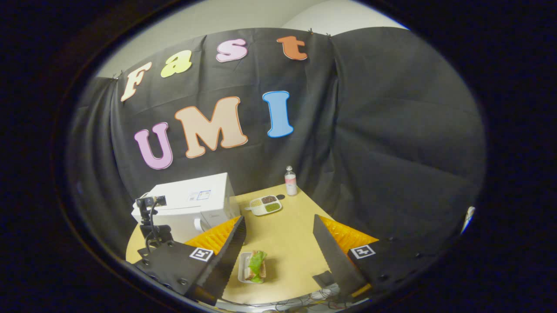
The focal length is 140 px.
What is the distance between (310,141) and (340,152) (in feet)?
0.739

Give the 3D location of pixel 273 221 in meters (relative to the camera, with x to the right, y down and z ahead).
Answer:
(-0.020, 0.325, 0.592)

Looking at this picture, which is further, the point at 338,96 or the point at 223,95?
the point at 338,96

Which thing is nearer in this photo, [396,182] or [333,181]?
[396,182]

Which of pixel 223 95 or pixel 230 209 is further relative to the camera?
pixel 223 95

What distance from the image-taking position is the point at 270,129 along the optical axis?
77.9 centimetres

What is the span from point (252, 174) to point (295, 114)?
19.06 inches

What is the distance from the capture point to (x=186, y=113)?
0.592 metres

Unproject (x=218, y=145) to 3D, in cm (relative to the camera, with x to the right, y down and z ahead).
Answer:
(-32.6, -9.0, 71.3)

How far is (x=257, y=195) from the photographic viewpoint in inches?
32.54

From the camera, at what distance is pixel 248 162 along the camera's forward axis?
80.2cm

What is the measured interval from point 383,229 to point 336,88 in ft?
3.684

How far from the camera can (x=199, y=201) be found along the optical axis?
397 millimetres

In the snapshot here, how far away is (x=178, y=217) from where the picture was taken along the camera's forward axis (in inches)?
12.80

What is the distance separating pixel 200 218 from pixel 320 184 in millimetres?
879

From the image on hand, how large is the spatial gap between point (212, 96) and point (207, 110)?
88 millimetres

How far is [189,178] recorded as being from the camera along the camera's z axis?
2.348ft

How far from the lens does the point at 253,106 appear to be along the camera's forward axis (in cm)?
70.2

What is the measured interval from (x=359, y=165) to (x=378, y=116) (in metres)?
0.362

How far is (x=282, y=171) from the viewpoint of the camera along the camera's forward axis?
0.889 metres

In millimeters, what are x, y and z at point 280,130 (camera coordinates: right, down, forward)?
(14, -193, 796)

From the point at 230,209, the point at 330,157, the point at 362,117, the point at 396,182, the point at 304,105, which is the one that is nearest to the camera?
the point at 230,209

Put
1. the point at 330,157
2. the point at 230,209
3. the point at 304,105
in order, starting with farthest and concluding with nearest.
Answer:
the point at 330,157, the point at 304,105, the point at 230,209
